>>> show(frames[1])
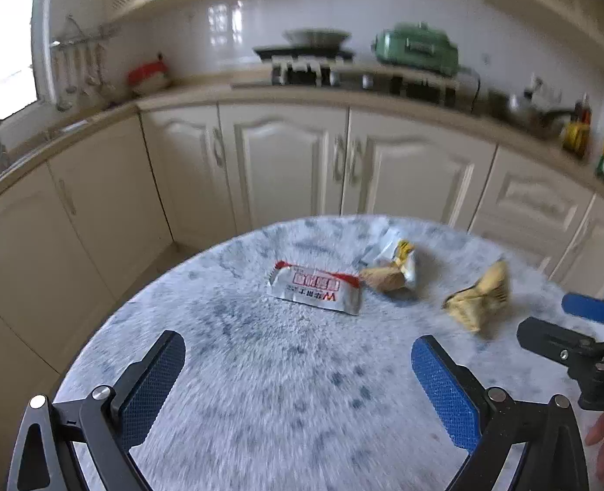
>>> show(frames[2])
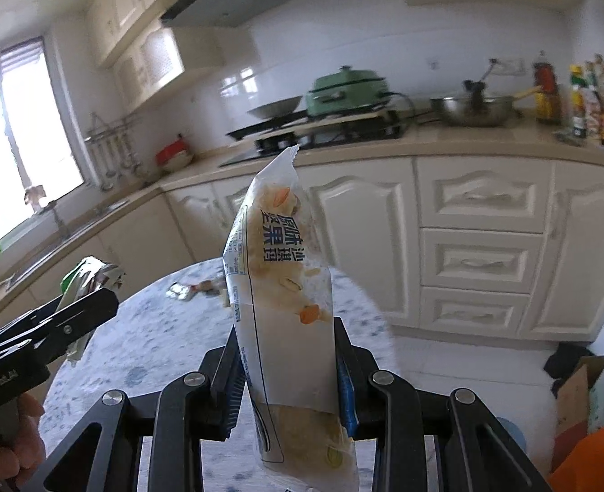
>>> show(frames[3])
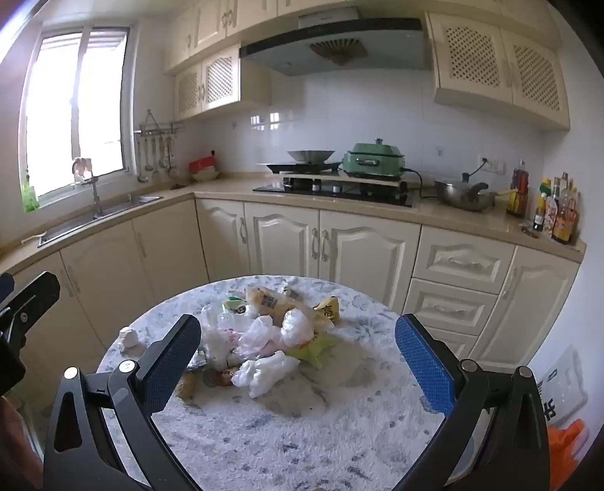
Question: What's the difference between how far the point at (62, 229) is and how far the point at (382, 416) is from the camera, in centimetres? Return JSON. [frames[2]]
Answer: {"estimate_cm": 109}

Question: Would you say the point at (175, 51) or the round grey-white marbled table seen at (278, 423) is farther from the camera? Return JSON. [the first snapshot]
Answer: {"estimate": "point at (175, 51)"}

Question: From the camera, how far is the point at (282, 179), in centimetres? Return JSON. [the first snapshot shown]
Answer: {"estimate_cm": 89}

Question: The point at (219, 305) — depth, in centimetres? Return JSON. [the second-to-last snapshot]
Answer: {"estimate_cm": 41}

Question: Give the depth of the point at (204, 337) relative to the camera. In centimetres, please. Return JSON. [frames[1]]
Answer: {"estimate_cm": 21}

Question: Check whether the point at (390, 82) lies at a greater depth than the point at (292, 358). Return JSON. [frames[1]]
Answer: {"estimate": true}

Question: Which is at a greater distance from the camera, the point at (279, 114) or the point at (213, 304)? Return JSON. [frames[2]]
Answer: {"estimate": "point at (279, 114)"}

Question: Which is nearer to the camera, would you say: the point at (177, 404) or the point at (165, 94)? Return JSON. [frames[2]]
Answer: {"estimate": "point at (177, 404)"}

